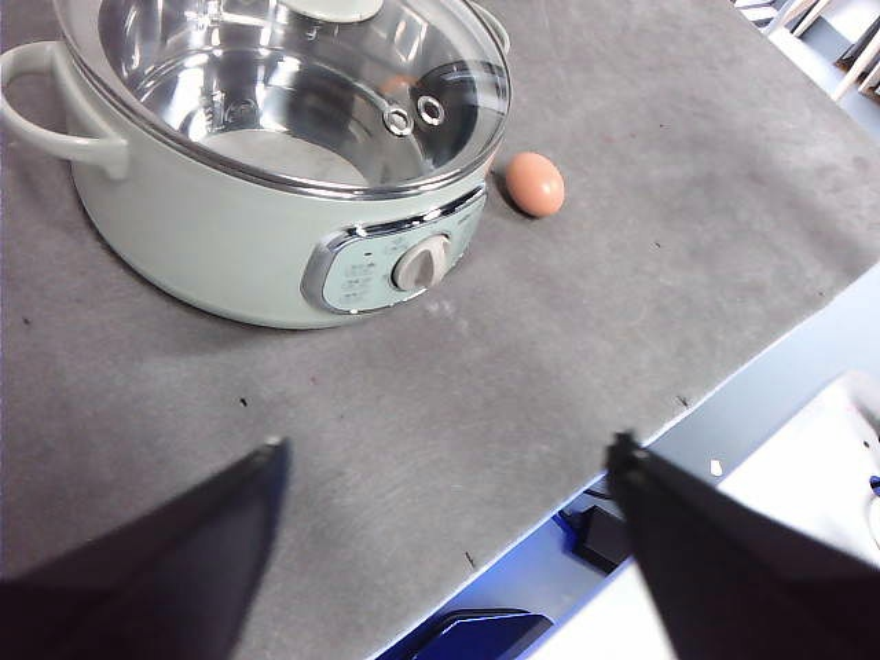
Operator: Would the claim 'the lid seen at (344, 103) sits to the left of the egg seen at (536, 186) from the camera's view' be accurate?
Robot: yes
Operator: From the camera's viewpoint, would 'go left of the egg seen at (536, 186)' be a good hint for finding the lid?
Robot: yes
